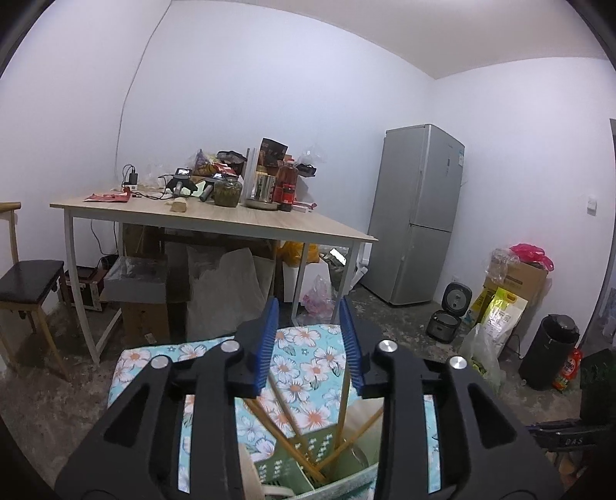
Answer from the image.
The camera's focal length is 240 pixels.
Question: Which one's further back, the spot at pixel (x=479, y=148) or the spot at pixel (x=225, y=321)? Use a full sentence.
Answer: In terms of distance to the camera, between the spot at pixel (x=479, y=148) and the spot at pixel (x=225, y=321) the larger belongs to the spot at pixel (x=479, y=148).

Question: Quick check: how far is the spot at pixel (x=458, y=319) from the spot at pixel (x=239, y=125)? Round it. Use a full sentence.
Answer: The vector from the spot at pixel (x=458, y=319) to the spot at pixel (x=239, y=125) has a length of 2.3 metres.

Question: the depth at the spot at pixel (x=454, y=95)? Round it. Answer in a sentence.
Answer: The camera's distance to the spot at pixel (x=454, y=95) comes out to 2.0 metres.

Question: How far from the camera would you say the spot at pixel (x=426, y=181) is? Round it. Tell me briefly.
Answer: The spot at pixel (x=426, y=181) sits 1.7 metres from the camera.

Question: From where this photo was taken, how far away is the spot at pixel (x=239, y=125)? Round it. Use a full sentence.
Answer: The scene depth at the spot at pixel (x=239, y=125) is 1.7 metres.

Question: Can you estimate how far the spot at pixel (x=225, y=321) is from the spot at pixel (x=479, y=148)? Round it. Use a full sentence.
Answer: The actual distance between the spot at pixel (x=479, y=148) and the spot at pixel (x=225, y=321) is close to 2.6 metres.

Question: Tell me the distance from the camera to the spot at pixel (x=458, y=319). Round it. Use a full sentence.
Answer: From where the picture was taken, the spot at pixel (x=458, y=319) is about 1.5 metres away.

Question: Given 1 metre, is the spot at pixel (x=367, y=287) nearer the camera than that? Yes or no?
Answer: No

